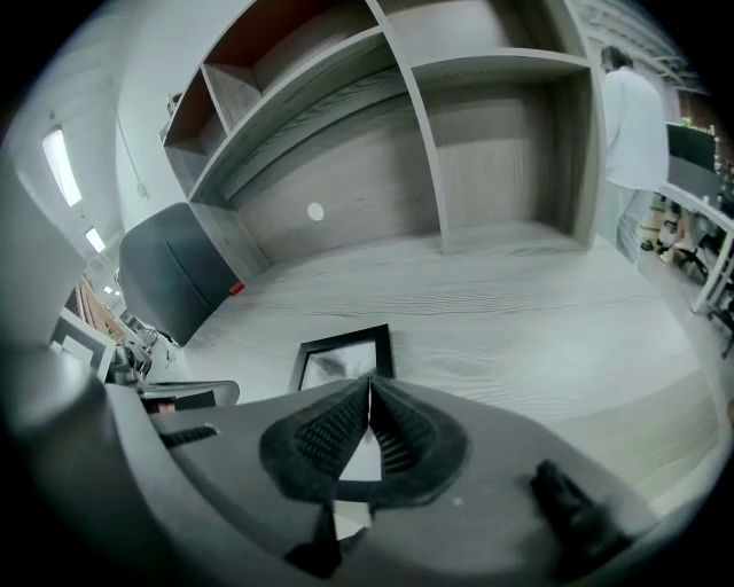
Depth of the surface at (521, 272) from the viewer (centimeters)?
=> 18.6 cm
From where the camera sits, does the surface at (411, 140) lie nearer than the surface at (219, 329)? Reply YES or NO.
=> YES
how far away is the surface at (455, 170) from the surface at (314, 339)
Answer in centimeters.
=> 38.0 cm
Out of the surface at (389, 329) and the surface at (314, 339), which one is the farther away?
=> the surface at (314, 339)
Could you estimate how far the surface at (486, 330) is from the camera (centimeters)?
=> 15.0 cm
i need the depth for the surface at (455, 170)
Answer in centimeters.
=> 26.6 cm
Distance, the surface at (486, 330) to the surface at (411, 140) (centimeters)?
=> 34.1 cm
